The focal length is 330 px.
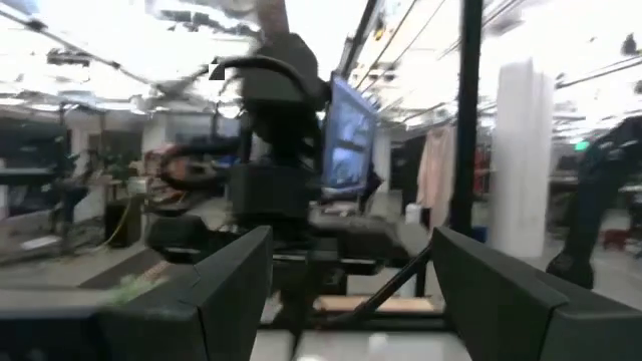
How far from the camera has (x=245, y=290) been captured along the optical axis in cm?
8.0

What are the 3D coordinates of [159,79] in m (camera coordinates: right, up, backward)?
(-2.413, 1.529, -4.750)

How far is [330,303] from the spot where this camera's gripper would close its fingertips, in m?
0.777

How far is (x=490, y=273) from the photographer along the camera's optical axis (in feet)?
0.245

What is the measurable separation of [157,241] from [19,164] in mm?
4471

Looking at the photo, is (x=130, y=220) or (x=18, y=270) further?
(x=130, y=220)

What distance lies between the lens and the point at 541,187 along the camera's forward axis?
12.333 ft

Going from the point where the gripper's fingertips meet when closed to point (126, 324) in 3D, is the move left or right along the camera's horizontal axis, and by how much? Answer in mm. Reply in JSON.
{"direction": "left", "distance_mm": 35}

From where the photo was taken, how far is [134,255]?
12.229 feet

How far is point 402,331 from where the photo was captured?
71.5cm

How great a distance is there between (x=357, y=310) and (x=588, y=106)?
4.690 m

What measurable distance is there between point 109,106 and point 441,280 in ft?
17.903

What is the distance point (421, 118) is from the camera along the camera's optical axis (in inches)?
188.54

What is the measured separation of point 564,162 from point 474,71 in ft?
14.855

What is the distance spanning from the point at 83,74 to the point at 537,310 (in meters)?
5.637

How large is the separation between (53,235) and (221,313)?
16.469 ft

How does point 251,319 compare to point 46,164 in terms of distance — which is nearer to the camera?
point 251,319

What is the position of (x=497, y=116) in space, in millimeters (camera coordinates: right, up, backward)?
(2117, 818, -3954)

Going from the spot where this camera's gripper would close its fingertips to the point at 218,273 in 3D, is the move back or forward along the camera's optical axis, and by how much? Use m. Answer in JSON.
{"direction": "back", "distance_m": 0.038}

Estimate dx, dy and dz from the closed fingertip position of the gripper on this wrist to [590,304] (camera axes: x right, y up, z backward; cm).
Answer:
(3.8, -0.3, 5.1)

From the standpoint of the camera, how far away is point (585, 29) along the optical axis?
352.4cm

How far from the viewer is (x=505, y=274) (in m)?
0.071

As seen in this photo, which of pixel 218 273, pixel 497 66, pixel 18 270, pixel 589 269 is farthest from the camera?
pixel 497 66

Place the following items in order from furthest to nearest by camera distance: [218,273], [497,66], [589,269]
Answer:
1. [497,66]
2. [589,269]
3. [218,273]

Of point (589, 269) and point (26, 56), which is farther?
point (26, 56)

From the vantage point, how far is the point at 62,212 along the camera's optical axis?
12.926ft

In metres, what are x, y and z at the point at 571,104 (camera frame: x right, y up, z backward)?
(3.095, 0.987, -4.026)
